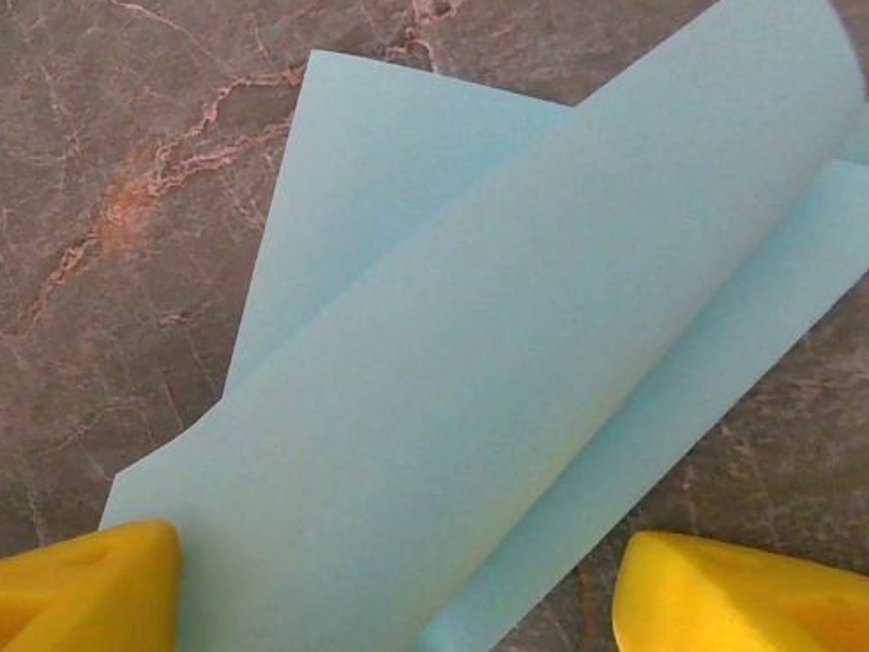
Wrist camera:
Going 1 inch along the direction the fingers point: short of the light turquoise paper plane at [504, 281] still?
no
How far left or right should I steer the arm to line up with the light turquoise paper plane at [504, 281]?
right by 0.5 inches
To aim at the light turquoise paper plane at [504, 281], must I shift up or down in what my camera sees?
up
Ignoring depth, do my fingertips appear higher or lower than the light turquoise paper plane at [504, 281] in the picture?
lower
